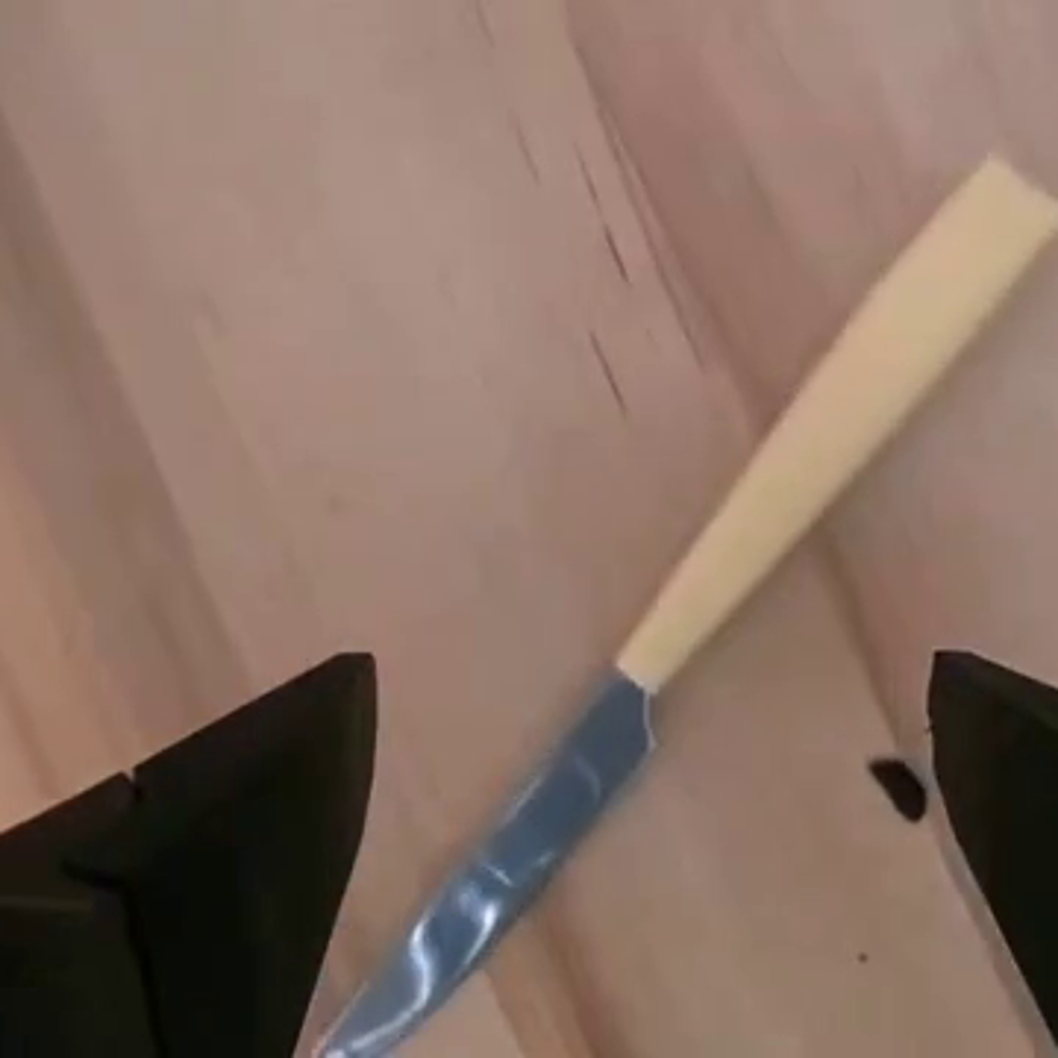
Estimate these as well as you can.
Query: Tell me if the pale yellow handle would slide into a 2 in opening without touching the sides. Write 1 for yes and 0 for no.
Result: 1
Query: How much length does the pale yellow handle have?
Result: It's about 4.5 in long.
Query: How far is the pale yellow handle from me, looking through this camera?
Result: That's 6.6 in.
